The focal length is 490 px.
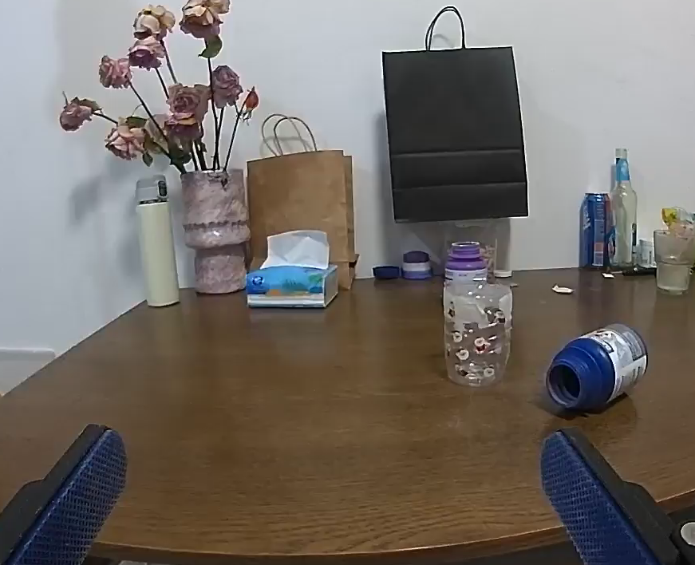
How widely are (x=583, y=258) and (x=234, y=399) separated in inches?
34.22

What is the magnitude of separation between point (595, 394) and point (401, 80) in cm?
69.0

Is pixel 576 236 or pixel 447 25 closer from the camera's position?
pixel 447 25

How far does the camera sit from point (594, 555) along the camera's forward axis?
3.00 inches

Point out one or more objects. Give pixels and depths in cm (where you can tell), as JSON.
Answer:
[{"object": "flower vase", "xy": [216, 230], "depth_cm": 90.8}, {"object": "blue jar", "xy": [599, 367], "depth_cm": 36.8}, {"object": "clear glass cup", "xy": [477, 341]}, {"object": "tissue box", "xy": [292, 278], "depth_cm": 79.6}]

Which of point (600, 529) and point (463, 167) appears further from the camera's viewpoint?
point (463, 167)

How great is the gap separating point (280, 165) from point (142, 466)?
72.0 centimetres

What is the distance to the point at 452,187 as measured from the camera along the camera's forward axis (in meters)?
0.885

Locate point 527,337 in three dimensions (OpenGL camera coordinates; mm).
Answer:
(230, -69, -595)

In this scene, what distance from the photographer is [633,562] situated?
0.062 m

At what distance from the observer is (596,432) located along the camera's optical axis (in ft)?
1.153

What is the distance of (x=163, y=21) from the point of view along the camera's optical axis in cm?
74.5

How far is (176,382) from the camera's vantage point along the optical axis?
0.506 meters

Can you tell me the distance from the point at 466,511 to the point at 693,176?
1.144 metres

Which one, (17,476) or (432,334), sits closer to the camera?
(17,476)

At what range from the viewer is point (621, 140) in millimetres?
978

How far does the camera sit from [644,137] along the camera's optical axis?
0.975 metres

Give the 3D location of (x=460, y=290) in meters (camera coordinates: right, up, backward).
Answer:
(0.108, -0.008, -0.463)
